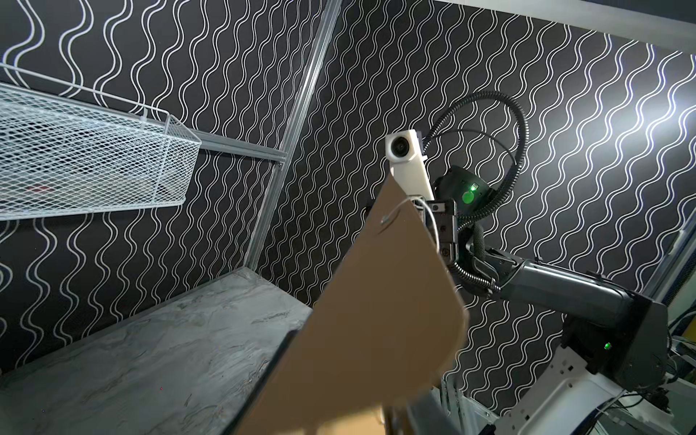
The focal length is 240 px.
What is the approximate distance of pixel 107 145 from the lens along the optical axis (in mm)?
285

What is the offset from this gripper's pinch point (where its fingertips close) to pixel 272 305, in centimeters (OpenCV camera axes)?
(-21.8, 23.6, 65.6)

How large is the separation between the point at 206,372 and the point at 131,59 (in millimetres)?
546

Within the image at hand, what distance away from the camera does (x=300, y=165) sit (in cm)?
86.8

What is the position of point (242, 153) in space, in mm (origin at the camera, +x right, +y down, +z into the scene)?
(-273, -133, 660)

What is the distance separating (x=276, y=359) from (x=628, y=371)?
49.5 centimetres

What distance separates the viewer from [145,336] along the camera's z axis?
502mm

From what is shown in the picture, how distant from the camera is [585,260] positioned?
1.970 feet

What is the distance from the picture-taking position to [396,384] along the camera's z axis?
0.160 ft

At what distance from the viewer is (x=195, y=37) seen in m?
0.467

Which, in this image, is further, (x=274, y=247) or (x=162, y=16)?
(x=274, y=247)

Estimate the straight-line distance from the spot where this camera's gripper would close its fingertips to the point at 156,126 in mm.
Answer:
492

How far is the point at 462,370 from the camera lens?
71.9cm

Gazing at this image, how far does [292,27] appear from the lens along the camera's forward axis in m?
0.687

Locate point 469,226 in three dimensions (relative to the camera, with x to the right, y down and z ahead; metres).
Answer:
(0.151, 0.023, 0.289)

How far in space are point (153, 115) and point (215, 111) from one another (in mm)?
139

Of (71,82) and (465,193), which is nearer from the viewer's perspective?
(465,193)

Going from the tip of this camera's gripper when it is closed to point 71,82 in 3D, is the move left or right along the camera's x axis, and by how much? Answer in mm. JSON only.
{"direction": "left", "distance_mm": 380}

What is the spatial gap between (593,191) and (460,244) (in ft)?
1.831

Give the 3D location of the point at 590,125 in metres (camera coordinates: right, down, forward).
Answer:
(0.586, -0.178, 0.574)

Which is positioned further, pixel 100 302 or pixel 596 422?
pixel 100 302

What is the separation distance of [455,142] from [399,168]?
46.3 centimetres

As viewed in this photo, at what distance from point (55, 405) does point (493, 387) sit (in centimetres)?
93.8

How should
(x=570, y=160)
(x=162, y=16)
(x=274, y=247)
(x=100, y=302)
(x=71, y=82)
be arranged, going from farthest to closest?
(x=274, y=247), (x=570, y=160), (x=100, y=302), (x=162, y=16), (x=71, y=82)

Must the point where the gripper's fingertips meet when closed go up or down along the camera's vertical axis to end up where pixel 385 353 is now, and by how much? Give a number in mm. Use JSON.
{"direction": "up", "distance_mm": 19}

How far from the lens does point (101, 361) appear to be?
16.94 inches

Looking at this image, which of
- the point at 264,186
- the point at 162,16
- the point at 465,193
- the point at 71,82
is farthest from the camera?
the point at 264,186
